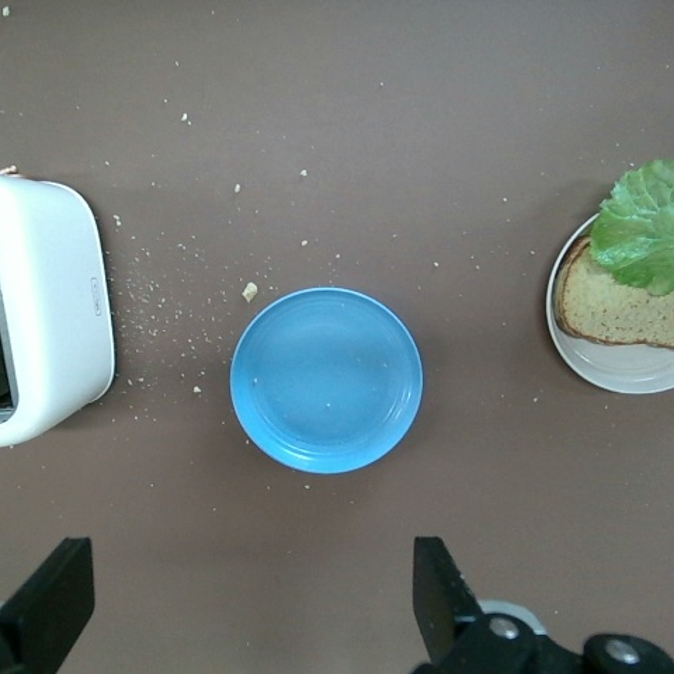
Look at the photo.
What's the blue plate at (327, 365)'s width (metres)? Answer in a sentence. Side to side, the width of the blue plate at (327, 365) is about 0.198 metres.
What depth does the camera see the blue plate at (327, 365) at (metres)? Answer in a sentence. The blue plate at (327, 365) lies at roughly 0.577 metres from the camera.
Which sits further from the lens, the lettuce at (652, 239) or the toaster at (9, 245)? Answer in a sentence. Of the toaster at (9, 245) and the lettuce at (652, 239), the more remote from the camera is the lettuce.
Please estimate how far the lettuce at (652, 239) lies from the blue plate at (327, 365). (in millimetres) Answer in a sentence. The distance separating the lettuce at (652, 239) and the blue plate at (327, 365) is roughly 327 millimetres.
